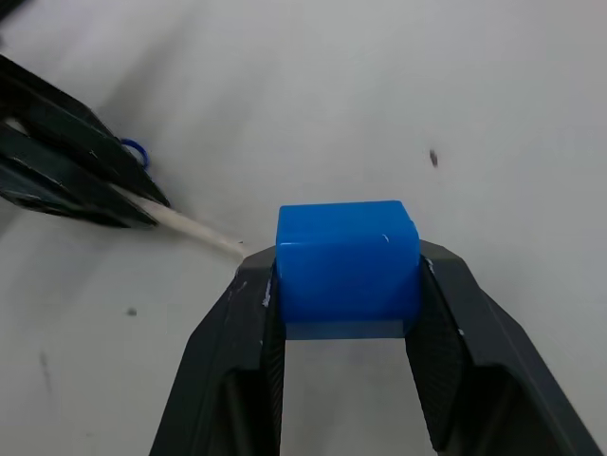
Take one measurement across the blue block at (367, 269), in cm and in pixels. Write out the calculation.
Physical size ≈ 2.9 cm
Endpoints: (277, 272), (419, 268)
Apparent size = √((419 − 277)² + (272 − 268)²) = 142 px
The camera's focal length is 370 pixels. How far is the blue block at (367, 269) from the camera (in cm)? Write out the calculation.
Depth = focal length × physical size ÷ apparent size = 370 × 2.9 ÷ 142 = 7.6 cm
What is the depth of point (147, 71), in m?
0.187
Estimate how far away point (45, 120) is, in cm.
12.2
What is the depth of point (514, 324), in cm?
6.2
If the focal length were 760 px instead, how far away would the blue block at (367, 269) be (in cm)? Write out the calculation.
Depth = focal length × physical size ÷ apparent size = 760 × 2.9 ÷ 142 = 15.5 cm
